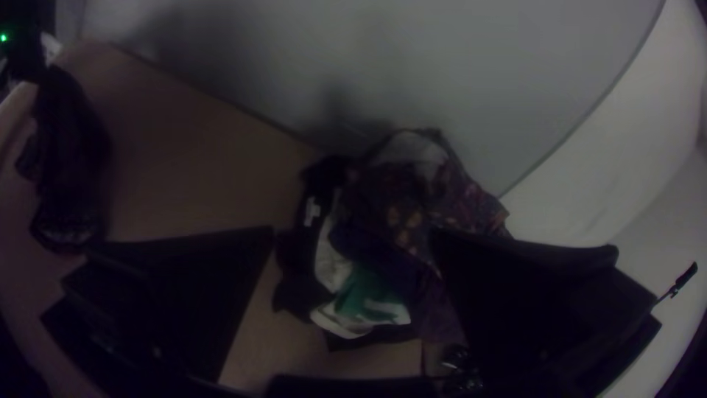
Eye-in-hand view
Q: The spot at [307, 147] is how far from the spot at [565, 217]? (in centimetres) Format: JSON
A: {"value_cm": 100}
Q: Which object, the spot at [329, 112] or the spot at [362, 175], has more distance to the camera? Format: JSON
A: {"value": "spot at [329, 112]"}
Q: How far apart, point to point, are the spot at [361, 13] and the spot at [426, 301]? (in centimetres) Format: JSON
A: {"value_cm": 52}
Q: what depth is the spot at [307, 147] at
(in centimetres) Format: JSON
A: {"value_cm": 58}
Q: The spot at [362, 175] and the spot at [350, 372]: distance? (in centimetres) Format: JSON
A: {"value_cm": 31}
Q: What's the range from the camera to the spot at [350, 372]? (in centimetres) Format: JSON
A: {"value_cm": 30}
